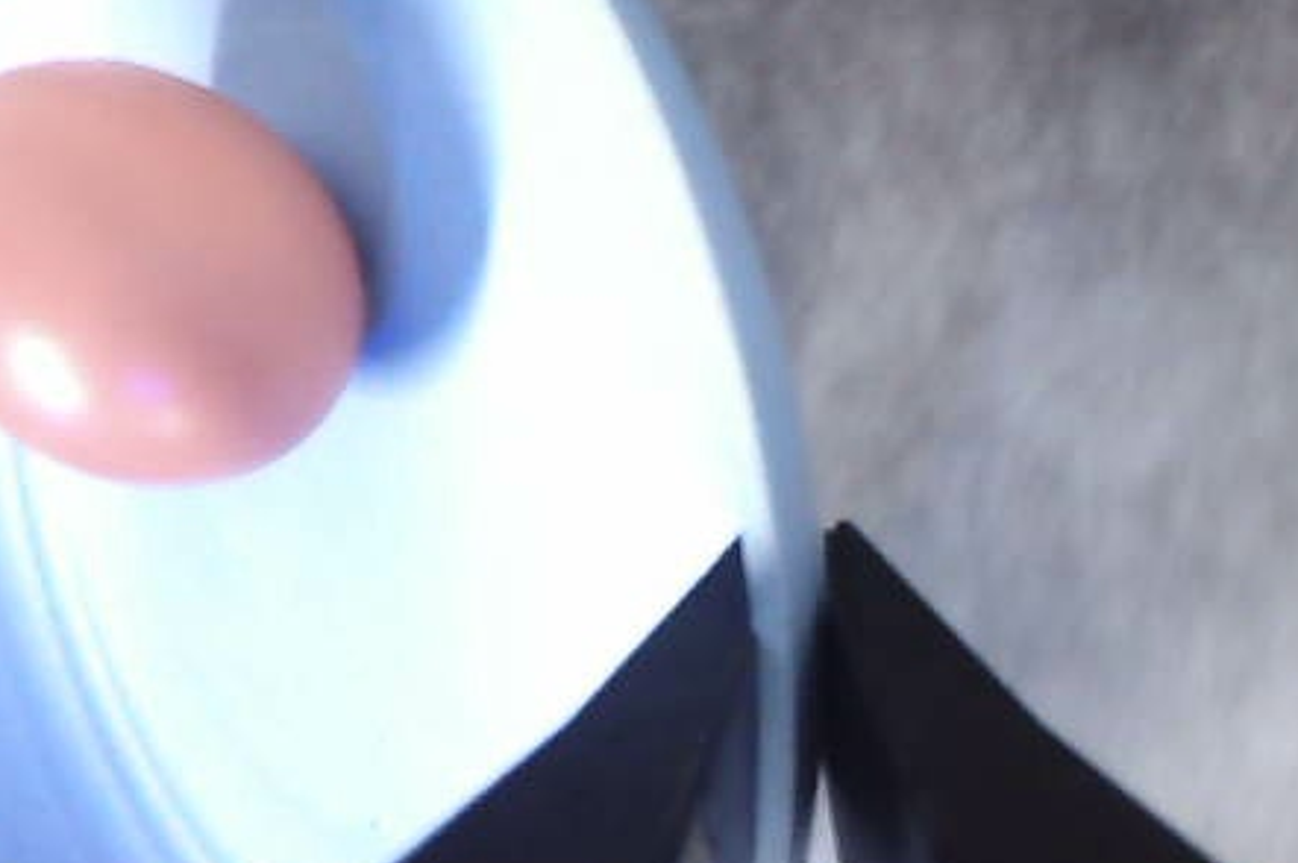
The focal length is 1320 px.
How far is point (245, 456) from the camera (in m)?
0.158
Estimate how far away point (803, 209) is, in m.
0.201
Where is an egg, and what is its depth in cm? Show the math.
Position in the image: (127, 271)
Edge pixels: (16, 433), (234, 106)
Size in pixels = sqrt((234 - 16)^2 + (433 - 106)^2) = 393 px
Actual size ≈ 4.4 cm
Distance = focal length * actual size / size in pixels = 1320 * 4.4 / 393 = 14.8 cm
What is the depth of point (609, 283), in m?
0.140
